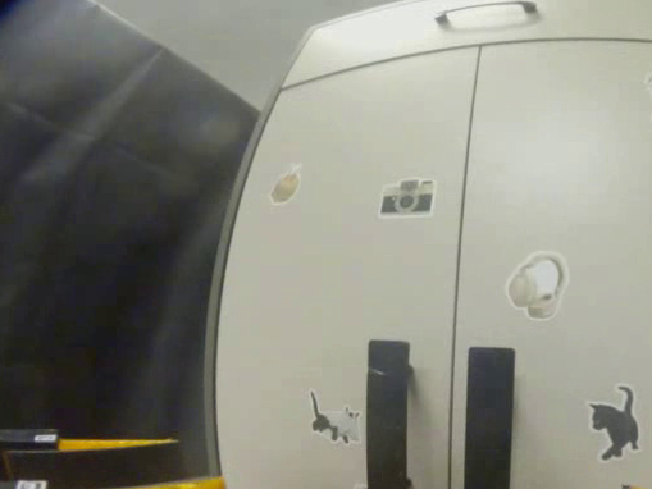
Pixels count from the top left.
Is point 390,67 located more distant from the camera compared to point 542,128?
yes

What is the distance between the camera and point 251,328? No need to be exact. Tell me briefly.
Looks like 39cm.

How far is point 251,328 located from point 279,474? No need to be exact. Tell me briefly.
Around 15cm, point to point.

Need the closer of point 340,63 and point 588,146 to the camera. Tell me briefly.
Point 588,146 is closest.

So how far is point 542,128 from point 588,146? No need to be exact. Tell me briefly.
About 4cm apart.

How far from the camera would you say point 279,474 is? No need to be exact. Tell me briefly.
The camera is 33cm from point 279,474.

